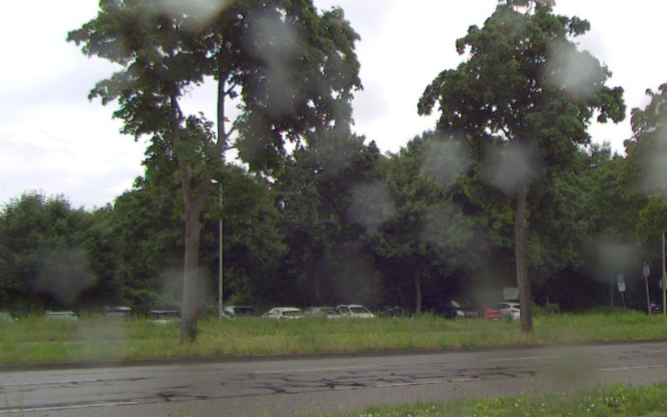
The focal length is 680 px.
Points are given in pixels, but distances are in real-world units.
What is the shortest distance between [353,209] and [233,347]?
3137 cm

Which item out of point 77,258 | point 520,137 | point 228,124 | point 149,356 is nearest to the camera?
point 149,356

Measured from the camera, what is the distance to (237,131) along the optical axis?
21.2 m

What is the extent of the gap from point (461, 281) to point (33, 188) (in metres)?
30.2

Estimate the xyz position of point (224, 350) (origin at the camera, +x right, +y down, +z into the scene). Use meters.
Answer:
(-2.75, 3.47, 17.40)

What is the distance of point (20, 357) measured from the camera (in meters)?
15.3

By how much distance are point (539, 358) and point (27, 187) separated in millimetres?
34115

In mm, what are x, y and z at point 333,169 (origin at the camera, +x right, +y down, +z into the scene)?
(101, -2507, 46687)

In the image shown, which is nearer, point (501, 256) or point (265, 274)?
point (265, 274)

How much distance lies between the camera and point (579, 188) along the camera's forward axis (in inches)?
2239

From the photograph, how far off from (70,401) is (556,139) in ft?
50.9

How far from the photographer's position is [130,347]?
54.4 feet

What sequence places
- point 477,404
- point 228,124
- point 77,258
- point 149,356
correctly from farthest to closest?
point 77,258, point 228,124, point 149,356, point 477,404

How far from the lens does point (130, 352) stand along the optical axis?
16.4 meters

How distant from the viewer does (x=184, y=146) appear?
17.5 meters

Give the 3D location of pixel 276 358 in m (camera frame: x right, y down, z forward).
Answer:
(-1.31, 3.39, 15.88)

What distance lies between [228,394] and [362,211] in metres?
35.8

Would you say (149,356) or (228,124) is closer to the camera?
(149,356)

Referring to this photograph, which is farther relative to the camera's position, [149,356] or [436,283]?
[436,283]

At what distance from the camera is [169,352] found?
16765 millimetres

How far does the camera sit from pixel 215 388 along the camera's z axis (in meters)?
10.4

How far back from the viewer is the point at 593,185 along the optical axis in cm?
5436

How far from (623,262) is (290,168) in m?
36.9
